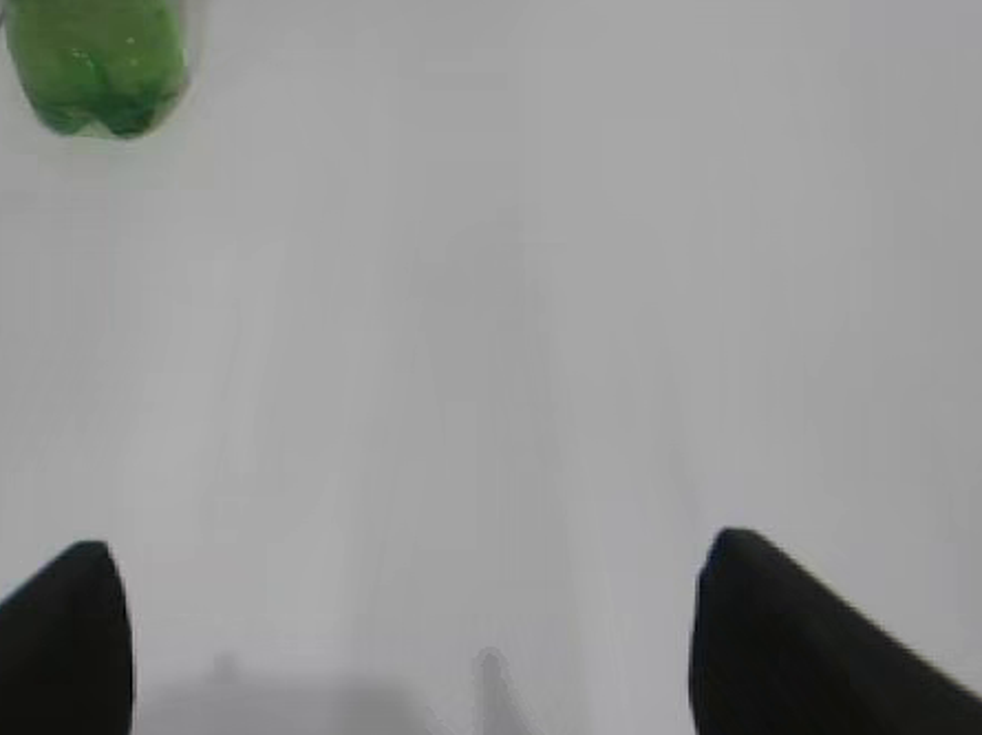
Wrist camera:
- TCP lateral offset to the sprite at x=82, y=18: 9.3 centimetres left
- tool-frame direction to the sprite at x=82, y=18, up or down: up
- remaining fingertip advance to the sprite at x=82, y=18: 23.5 centimetres
